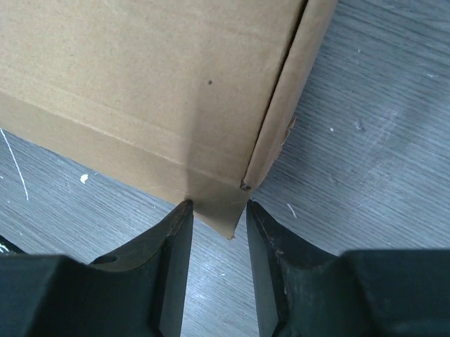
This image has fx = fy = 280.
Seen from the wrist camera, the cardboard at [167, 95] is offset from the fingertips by 0.021 m to the left.
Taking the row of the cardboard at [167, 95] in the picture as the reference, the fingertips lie below it.
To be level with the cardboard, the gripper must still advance 0.020 m.
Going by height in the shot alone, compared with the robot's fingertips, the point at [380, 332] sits lower.
